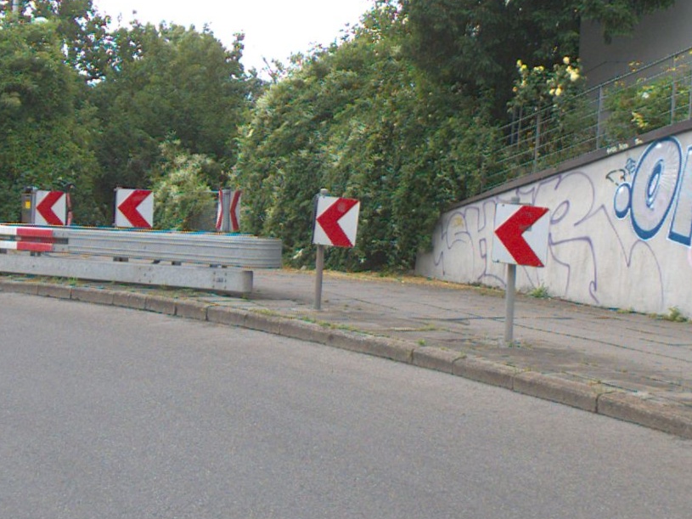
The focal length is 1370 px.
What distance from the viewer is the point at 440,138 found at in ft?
67.1

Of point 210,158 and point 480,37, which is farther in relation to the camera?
point 210,158

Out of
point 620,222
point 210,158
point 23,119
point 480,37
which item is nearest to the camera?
point 620,222

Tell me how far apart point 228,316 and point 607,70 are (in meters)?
8.29

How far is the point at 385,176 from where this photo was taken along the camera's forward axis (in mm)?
20689

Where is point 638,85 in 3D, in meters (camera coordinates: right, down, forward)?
(3.59, -2.04, 16.86)

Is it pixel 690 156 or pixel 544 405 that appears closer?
pixel 544 405

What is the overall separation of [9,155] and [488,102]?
47.4 ft

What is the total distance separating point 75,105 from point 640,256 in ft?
72.3

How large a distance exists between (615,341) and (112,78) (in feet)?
110

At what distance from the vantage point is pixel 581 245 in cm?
1721

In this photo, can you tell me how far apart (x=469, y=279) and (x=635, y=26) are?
420 centimetres

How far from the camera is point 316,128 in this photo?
2291cm

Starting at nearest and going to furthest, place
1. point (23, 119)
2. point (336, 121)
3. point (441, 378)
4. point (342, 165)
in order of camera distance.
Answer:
point (441, 378) → point (342, 165) → point (336, 121) → point (23, 119)

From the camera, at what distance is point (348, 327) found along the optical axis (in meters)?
13.1

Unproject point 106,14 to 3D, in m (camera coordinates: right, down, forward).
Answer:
(-8.44, -8.20, 47.80)

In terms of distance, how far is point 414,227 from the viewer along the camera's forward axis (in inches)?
829

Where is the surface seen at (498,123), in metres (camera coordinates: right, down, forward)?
(2.29, -1.95, 20.65)

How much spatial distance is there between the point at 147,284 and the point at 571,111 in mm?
6180

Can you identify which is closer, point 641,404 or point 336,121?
point 641,404

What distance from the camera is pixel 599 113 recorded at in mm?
20556

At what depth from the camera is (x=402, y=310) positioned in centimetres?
1507

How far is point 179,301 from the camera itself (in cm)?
1571
